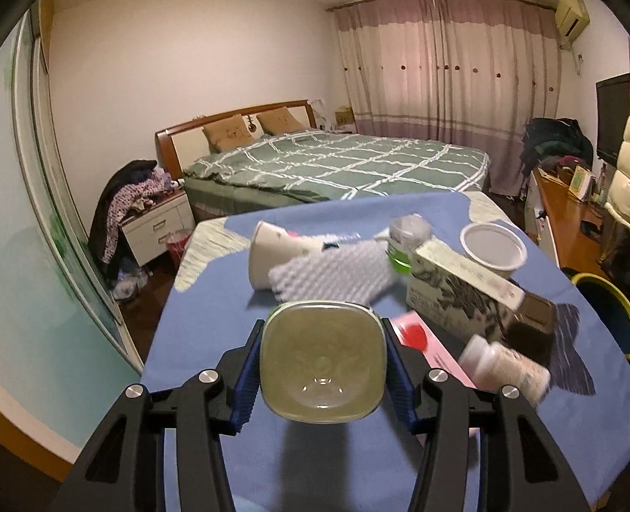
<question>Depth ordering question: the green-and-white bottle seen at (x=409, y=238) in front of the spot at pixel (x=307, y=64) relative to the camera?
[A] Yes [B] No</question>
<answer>[A] Yes</answer>
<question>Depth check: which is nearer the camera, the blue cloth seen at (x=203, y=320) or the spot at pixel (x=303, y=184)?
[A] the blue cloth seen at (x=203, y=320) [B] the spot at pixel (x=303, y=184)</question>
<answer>[A] the blue cloth seen at (x=203, y=320)</answer>
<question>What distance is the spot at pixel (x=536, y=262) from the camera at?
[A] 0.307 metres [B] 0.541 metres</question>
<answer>[A] 0.307 metres</answer>
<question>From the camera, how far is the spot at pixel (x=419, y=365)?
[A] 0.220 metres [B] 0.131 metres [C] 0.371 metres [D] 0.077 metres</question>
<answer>[D] 0.077 metres</answer>
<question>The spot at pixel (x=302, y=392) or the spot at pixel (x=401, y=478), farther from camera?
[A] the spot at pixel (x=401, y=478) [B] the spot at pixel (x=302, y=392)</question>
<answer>[A] the spot at pixel (x=401, y=478)</answer>
